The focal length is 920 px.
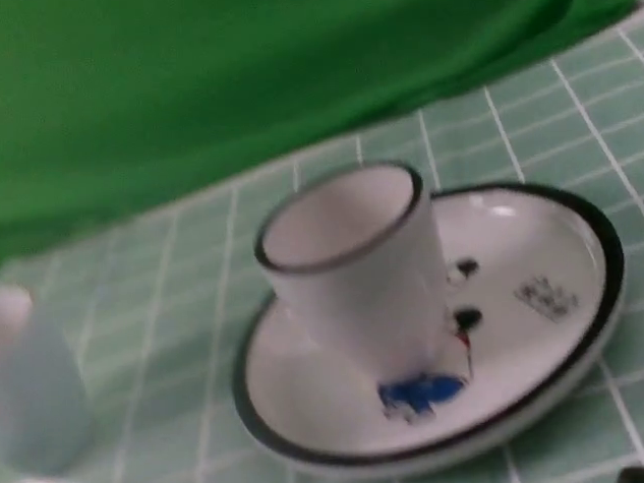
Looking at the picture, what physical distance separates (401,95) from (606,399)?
13.80 inches

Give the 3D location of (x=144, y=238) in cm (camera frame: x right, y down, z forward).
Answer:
(-12.7, -0.2, 68.3)

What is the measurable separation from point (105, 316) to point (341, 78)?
0.762 feet

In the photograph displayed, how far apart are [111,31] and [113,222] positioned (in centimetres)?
14.4

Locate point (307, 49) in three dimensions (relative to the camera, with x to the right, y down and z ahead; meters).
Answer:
(-0.009, -0.134, 0.658)

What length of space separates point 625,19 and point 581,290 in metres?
0.310

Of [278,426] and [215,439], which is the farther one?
[215,439]

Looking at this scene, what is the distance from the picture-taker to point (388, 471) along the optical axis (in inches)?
14.00

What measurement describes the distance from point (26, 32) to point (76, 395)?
28.3cm

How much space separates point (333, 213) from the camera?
411 millimetres

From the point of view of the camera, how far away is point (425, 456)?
13.74 inches

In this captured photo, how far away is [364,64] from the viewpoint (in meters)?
0.662

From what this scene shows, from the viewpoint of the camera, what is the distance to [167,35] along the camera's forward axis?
0.656 metres

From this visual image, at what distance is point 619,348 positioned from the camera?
0.380 metres

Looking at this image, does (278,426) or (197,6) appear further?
(197,6)

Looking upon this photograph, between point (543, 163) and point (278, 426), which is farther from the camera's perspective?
point (543, 163)

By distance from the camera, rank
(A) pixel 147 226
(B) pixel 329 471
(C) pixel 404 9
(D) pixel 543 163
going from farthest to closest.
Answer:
(A) pixel 147 226 > (C) pixel 404 9 > (D) pixel 543 163 > (B) pixel 329 471

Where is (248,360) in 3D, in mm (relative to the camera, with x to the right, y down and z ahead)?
(-35, 58, 450)

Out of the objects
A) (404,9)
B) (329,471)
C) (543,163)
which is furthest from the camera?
(404,9)

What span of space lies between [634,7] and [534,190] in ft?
0.853

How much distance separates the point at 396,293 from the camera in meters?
0.377

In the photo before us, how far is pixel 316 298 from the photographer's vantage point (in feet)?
1.229

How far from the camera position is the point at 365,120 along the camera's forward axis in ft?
2.207
